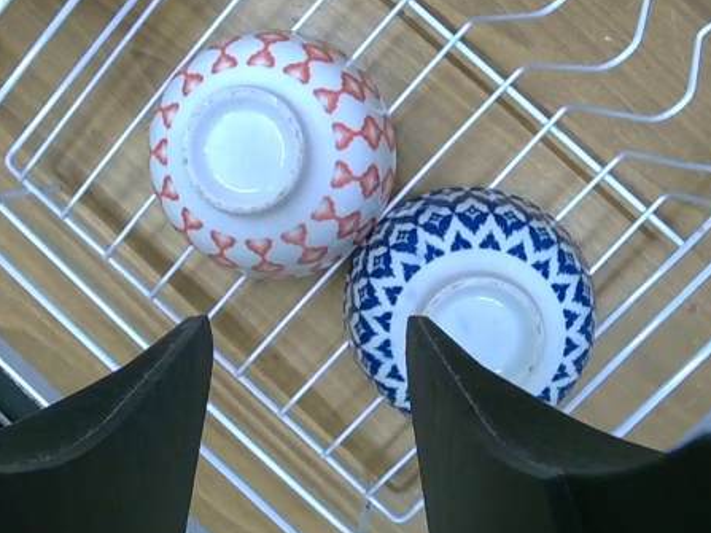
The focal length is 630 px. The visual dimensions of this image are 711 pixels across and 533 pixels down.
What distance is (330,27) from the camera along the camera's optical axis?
314 mm

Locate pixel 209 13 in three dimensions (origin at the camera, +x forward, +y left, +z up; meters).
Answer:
(0.318, 0.076, 0.132)

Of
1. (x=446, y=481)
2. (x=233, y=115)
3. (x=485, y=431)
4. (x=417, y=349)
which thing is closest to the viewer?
(x=485, y=431)

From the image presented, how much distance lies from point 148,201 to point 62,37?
3.98 inches

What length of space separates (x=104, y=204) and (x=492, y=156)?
0.207 m

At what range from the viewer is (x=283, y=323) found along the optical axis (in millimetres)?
326

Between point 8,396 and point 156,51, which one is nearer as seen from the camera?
point 156,51

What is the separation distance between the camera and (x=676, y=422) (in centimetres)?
32.1

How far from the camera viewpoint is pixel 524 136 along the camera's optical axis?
1.026 feet

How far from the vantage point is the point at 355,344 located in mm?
273

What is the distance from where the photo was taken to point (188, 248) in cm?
32.4

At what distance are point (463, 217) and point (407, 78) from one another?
0.314 ft

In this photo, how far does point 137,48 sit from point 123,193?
7.7 cm

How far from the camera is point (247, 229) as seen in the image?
24.9 centimetres

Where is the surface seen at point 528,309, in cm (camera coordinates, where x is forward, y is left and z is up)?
(24.5, -6.7, -1.7)

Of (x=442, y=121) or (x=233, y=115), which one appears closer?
(x=233, y=115)

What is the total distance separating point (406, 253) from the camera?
258 millimetres

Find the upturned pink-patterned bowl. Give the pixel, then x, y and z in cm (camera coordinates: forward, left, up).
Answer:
(272, 150), at (23.8, 3.2, 4.5)
